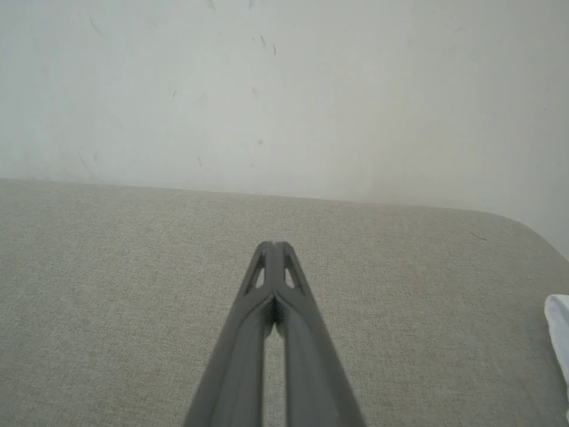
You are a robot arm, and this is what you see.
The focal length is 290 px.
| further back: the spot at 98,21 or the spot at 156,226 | The spot at 98,21 |
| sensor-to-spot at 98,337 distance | 23cm |
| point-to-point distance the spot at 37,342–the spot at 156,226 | 17cm |
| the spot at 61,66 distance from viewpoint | 50cm |
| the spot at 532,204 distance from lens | 57cm |
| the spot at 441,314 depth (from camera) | 27cm |
